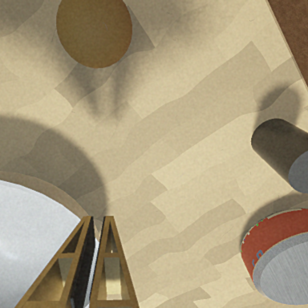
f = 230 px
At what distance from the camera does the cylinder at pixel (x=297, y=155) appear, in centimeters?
around 13.0 centimeters
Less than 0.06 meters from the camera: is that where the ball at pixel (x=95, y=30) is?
no
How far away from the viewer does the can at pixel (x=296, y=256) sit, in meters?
around 0.184 meters
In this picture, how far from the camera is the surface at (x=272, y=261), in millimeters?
around 185 millimeters
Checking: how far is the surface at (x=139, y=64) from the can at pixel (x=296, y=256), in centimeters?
around 18.2 centimeters
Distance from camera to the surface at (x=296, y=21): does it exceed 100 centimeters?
no
